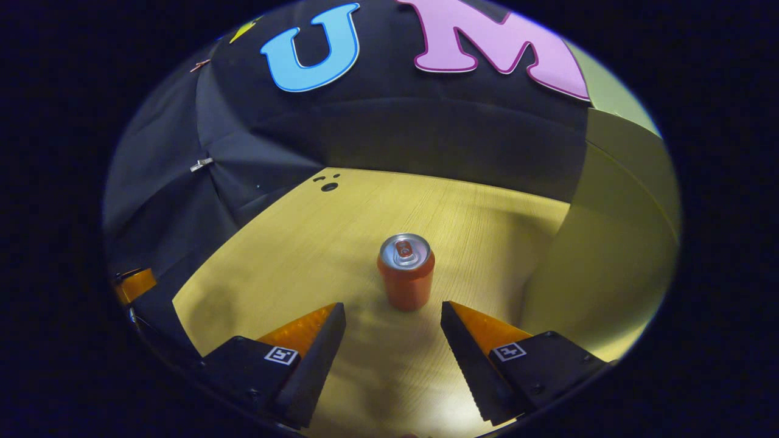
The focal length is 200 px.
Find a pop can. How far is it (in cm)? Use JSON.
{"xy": [406, 272], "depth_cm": 18.2}
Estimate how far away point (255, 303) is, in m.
0.282
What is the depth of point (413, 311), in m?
0.246
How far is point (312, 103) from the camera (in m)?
0.398
